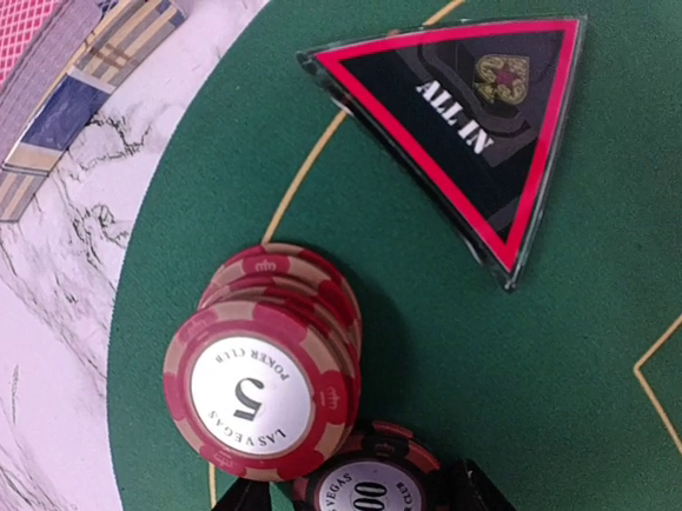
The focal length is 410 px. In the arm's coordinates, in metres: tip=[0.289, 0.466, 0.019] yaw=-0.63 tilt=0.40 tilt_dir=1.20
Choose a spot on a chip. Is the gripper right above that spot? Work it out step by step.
Chip: pixel (372, 503)
Where the gripper would land: (361, 485)
Gap right in the picture ≈ 0.003 m
Gap up in the picture ≈ -0.003 m
Picture right, in the arm's axes = (cos(yaw), sin(yaw)) = (cos(-0.63), sin(-0.63)) = (0.808, -0.589)
Picture up, in the arm's axes = (-sin(yaw), cos(yaw)) = (0.589, 0.808)
Move = gap right · picture right + gap up · picture up = 0.003 · (0.808, -0.589) + (-0.003) · (0.589, 0.808) = (0.001, -0.004) m
New position = tip + move = (0.289, 0.466) + (0.001, -0.004) = (0.290, 0.462) m
Length of the move = √(0.001² + (-0.004)²) = 0.004 m
Lined up (within 0.02 m)? 0.004 < 0.02, so yes
